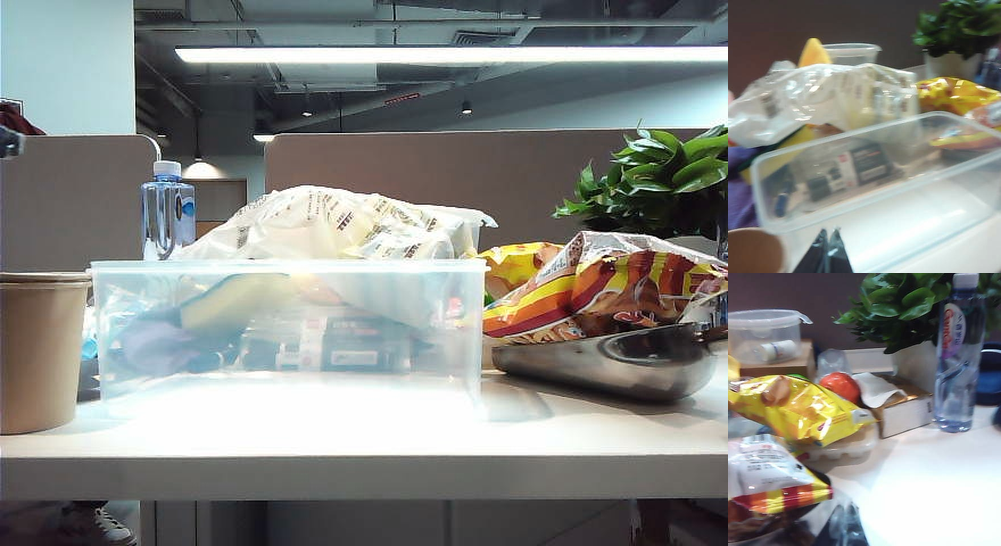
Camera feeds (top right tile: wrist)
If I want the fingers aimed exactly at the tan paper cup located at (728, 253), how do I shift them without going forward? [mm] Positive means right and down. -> -89, +95
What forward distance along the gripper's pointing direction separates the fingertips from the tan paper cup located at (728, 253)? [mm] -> 65
